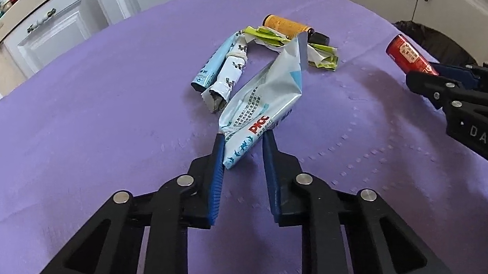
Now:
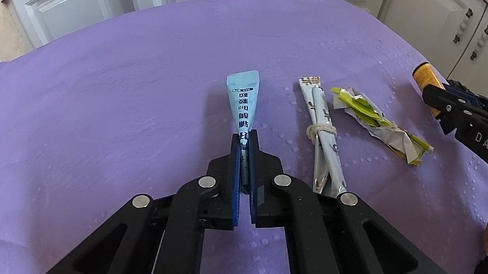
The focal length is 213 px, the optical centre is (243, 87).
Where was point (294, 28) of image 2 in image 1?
[226, 7]
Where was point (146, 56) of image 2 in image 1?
[121, 51]
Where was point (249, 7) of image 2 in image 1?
[192, 2]
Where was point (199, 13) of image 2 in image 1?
[156, 15]
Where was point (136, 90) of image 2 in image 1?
[115, 71]
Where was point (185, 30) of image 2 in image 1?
[146, 28]
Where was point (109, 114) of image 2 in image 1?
[98, 90]
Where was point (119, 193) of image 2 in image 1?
[104, 131]
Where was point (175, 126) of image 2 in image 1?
[141, 82]
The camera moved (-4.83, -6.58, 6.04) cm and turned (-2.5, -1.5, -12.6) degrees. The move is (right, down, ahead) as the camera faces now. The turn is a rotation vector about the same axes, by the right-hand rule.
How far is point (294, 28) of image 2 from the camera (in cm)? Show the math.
Match in image 1: (226, 7)
Lens distortion: small
Corrected for the turn = (226, 7) rotated by (2.5, 1.5, 12.6) degrees = (250, -5)
Disparity in x = 250 − 294 = -44 px
Pixels from centre = 250 − 243 = 7 px
Depth = (focal length × move right − pixels from centre × move ahead) ÷ disparity = (213 × (-4.83) − 7 × 6.04) ÷ (-44) = (-1028.79 − 42.28) ÷ (-44) = -1071.07 ÷ (-44) = 24.3 cm
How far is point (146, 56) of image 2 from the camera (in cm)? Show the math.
Match in image 1: (121, 51)
Lens distortion: too large to triangulate
Estimated depth ≈ 20.1 cm
